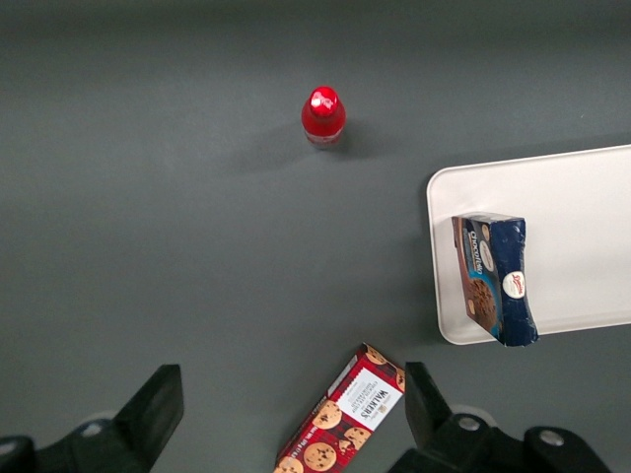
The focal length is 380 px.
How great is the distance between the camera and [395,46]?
1.555 ft

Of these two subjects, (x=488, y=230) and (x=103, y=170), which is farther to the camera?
(x=103, y=170)

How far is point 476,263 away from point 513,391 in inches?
9.03

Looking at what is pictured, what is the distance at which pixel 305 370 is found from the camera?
0.53m

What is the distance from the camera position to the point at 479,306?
453mm

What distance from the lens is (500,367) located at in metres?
0.53

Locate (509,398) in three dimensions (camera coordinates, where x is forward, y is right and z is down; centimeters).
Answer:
(53.3, 26.8, 22.1)

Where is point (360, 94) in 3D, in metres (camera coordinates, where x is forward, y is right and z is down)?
(0.478, 0.053, -0.185)

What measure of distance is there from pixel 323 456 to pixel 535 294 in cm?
35.7

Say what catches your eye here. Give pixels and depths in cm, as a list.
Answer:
- cookie box (496,278): 37.0 cm

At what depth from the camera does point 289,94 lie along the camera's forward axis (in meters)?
0.48

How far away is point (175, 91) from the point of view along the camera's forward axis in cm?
47.7

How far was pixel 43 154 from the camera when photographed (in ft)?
1.59

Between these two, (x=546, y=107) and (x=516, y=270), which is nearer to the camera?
(x=516, y=270)

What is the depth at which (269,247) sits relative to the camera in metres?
0.50

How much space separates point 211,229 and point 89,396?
29.3 centimetres

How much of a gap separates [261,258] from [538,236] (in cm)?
36.4
